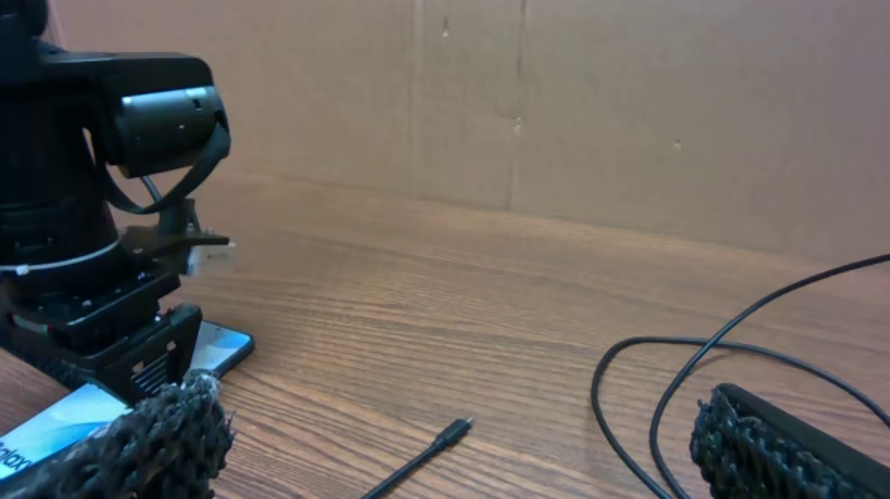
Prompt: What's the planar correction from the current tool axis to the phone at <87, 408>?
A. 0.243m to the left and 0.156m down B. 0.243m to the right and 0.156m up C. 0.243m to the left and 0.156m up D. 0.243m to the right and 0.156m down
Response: A.

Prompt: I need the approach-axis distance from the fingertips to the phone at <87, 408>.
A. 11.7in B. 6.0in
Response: B.

